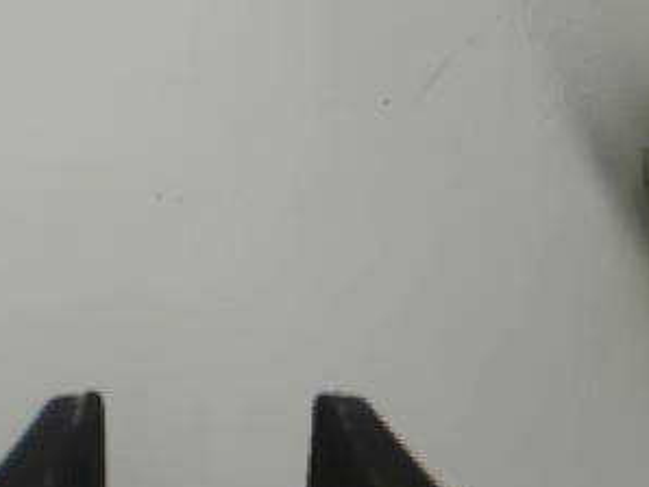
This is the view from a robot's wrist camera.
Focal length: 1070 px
**Question:** I'd like the distance from the camera to the point at (305,257).
1: 0.881 m
2: 0.458 m
**Answer:** 2

**Question:** Which of the two, the point at (262,414) or the point at (436,244), is further from the camera?
1: the point at (262,414)
2: the point at (436,244)
**Answer:** 2

**Question:** depth of the point at (445,425)
1: 0.158 m
2: 0.097 m
3: 0.255 m
4: 0.414 m
**Answer:** 4

**Question:** Estimate depth: the point at (25,477).
1: 0.048 m
2: 0.024 m
3: 0.096 m
**Answer:** 3

**Question:** In this picture, how far from the camera is the point at (90,318)?
1: 0.817 m
2: 0.426 m
**Answer:** 2

**Question:** depth from camera for the point at (86,244)
1: 0.245 m
2: 0.449 m
**Answer:** 2

**Question:** Between the point at (90,318) and the point at (262,414), how far is it?
1: 0.041 m
2: 0.080 m
**Answer:** 2

**Question:** Estimate how far the point at (436,244) lies from the point at (25,477) in the physical scene.
1: 0.808 m
2: 0.382 m
**Answer:** 2

